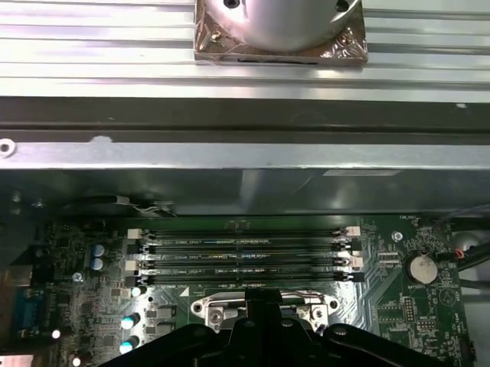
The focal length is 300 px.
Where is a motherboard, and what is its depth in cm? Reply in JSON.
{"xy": [116, 283], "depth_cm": 20.9}
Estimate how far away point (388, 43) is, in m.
0.289
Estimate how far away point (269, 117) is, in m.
0.077
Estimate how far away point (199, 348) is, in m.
0.104
